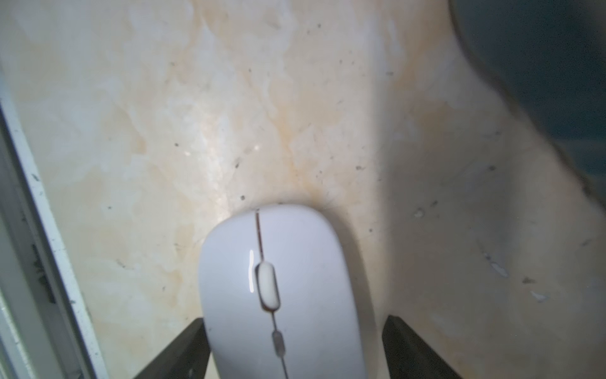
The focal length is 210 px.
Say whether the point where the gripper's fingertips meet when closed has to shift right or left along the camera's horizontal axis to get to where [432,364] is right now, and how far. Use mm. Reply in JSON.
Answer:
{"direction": "right", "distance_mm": 41}

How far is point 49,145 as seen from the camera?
0.088m

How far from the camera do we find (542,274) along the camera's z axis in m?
0.086

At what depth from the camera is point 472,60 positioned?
7.4 centimetres

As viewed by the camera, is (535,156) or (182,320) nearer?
(535,156)

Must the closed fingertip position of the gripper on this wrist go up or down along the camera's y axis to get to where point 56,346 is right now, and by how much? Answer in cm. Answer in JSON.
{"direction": "down", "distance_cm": 2.1}

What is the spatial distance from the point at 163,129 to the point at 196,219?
36 millimetres

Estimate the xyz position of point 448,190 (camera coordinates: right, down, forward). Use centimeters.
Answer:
(5.8, -0.3, 8.2)

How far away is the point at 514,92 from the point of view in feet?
0.243

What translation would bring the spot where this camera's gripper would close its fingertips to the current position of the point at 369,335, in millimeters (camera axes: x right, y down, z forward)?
(31, 7, 1)

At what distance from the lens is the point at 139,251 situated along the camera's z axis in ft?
0.311

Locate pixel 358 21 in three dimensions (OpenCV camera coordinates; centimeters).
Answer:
(2.1, -5.7, 7.3)

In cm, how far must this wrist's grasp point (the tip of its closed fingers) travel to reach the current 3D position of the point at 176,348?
4.8

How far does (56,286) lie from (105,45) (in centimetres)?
10.6

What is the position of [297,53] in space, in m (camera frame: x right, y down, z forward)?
(0.000, -0.048, 0.076)

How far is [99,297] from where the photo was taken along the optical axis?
0.330ft

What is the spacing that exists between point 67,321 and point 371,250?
151 mm

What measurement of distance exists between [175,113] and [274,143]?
0.040 meters

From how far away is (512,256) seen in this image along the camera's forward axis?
3.37 inches

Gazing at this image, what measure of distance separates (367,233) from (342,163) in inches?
1.14

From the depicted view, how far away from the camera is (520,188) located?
0.081m

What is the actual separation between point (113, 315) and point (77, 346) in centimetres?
3.1

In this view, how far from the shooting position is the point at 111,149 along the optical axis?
8.7cm
